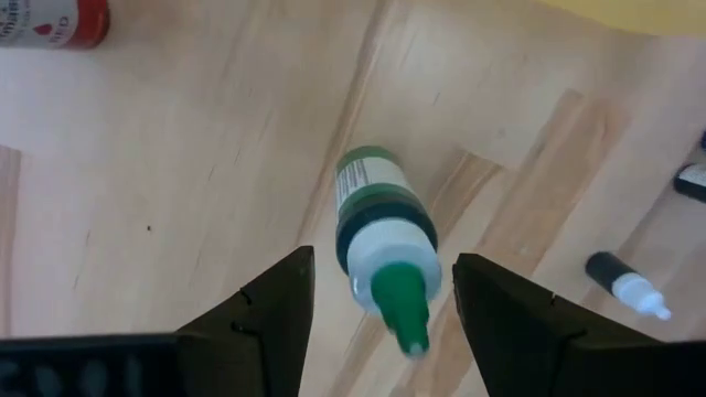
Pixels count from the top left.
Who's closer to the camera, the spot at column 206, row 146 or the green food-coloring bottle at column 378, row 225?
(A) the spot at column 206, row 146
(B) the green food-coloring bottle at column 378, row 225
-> B
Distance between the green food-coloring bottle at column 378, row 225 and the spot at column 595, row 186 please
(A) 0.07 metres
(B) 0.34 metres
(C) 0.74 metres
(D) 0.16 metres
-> D
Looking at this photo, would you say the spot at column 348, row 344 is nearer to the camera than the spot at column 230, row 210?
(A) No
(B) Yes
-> A
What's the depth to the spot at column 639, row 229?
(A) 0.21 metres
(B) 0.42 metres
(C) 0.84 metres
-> A
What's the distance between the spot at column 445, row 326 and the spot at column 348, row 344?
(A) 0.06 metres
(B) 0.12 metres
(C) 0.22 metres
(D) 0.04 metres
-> A
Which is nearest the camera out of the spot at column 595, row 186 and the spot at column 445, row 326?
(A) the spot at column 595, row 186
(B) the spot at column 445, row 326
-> A
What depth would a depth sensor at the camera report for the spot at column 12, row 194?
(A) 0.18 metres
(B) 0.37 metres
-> A
